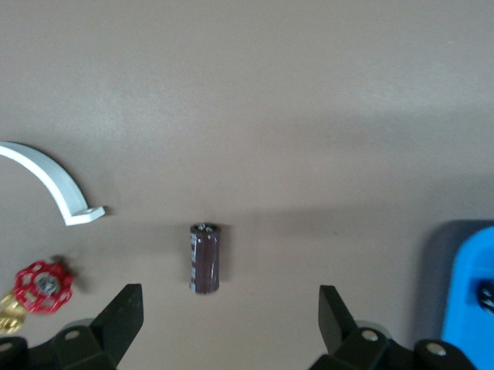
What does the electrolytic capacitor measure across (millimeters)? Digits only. 26
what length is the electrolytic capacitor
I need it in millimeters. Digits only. 66
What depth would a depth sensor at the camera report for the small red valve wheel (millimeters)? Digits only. 276
